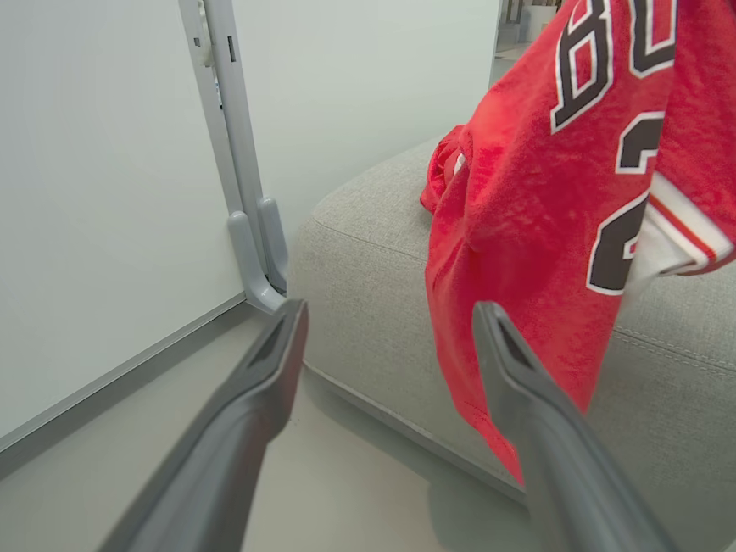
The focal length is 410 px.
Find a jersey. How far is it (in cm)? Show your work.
Location: (540, 212)
Edges: (505, 74), (700, 274)
Size in the image = √((700 - 505)² + (274 - 74)²) = 279 px
True size ≈ 14.3 cm
Distance from the camera = focal length · true size / size in the image = 410 · 14.3 / 279 = 21.0 cm
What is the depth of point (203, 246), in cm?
68.2
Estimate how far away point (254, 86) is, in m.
0.664
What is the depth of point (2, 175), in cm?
43.8
